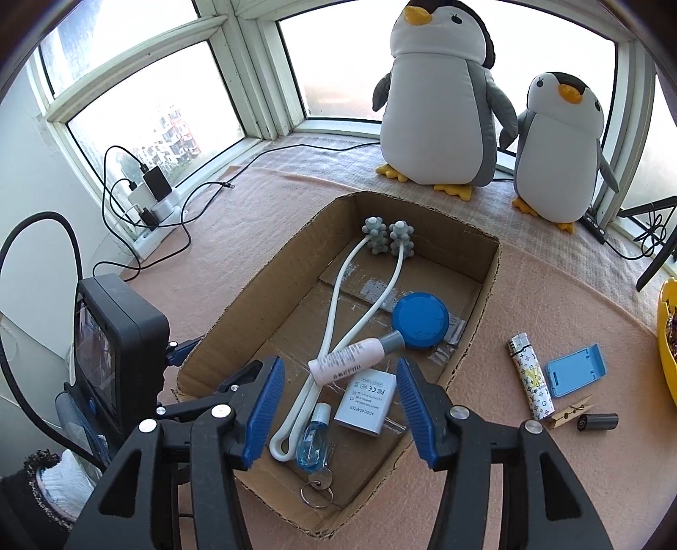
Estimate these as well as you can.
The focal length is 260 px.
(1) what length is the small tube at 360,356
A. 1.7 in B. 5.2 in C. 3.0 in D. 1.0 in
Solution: C
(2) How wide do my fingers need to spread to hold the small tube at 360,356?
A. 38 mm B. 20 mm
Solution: B
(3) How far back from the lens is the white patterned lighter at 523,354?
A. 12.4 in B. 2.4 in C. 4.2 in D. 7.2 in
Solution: D
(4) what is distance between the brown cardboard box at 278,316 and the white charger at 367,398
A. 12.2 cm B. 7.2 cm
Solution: A
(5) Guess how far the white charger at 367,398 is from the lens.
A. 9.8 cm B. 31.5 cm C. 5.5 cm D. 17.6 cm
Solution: D
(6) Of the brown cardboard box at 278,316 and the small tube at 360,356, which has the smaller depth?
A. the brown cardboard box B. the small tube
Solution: B
